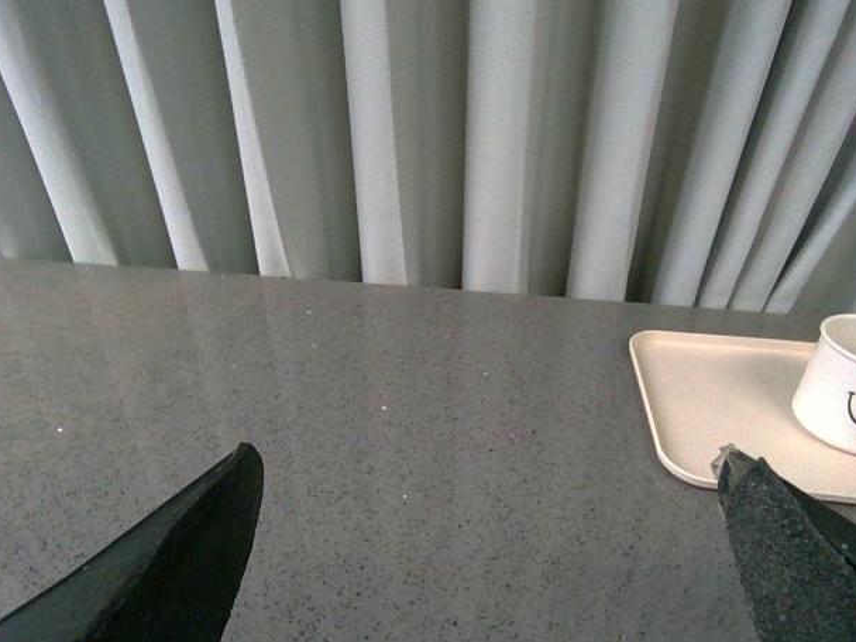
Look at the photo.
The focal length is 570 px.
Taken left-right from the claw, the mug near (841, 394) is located 0.297 m to the right.
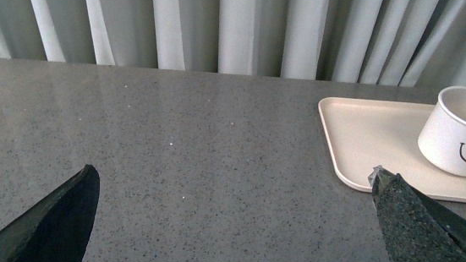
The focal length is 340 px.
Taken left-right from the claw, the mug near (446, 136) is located 0.291 m to the right.
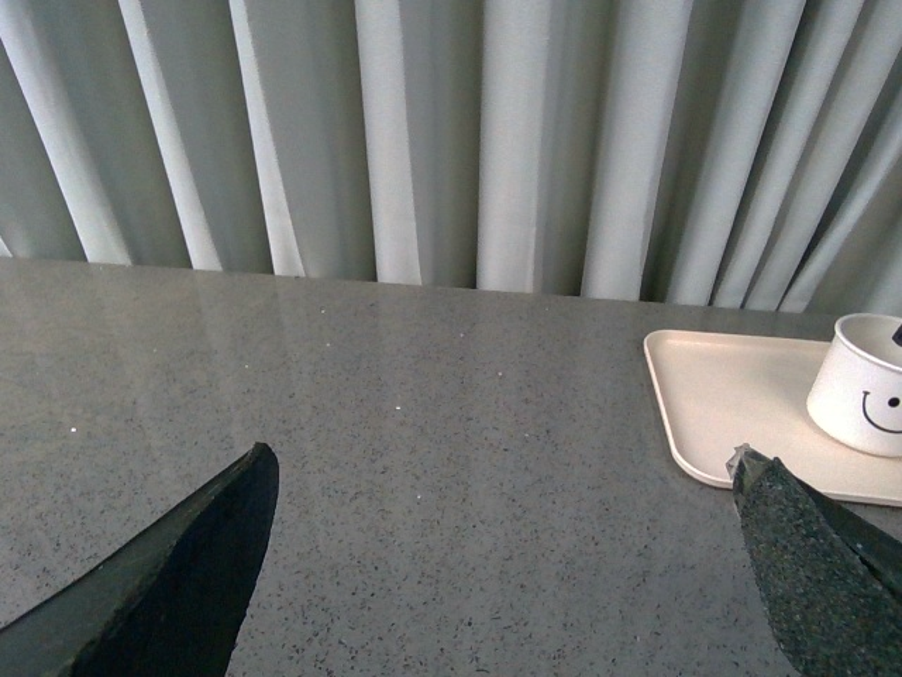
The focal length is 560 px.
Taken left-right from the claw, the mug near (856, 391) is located 0.296 m to the right.
